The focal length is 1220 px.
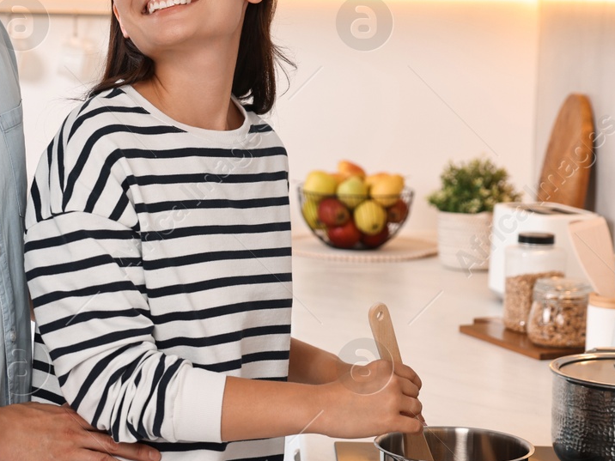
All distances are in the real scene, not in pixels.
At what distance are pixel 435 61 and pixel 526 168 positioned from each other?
363 millimetres

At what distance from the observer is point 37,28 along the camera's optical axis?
10.1 ft

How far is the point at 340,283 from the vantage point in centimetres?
257

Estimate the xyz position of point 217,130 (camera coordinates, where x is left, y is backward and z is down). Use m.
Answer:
(0.09, -1.21, -0.10)

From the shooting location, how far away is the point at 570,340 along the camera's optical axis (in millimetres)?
2080

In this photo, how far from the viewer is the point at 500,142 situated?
3.21m

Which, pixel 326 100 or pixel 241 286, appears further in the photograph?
pixel 326 100

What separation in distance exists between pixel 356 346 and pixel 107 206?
96cm

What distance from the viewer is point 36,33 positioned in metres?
3.09

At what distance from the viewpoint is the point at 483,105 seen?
10.5ft

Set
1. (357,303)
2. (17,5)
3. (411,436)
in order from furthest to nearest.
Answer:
(17,5), (357,303), (411,436)

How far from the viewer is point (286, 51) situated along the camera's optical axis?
314 cm

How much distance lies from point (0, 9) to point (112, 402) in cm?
221

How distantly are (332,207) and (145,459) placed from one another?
1.79 m

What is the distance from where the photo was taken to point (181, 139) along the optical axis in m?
1.15

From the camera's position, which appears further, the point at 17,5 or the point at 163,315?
the point at 17,5

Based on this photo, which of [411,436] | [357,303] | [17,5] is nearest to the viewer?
[411,436]

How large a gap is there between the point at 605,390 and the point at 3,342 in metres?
0.65

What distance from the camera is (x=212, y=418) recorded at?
3.46 feet

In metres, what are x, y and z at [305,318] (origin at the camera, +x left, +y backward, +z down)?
(0.00, -2.22, 0.16)

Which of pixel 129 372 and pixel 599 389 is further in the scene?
pixel 599 389

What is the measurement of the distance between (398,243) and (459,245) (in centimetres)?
26

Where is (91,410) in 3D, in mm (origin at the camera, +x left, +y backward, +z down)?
(193, -1083, 162)
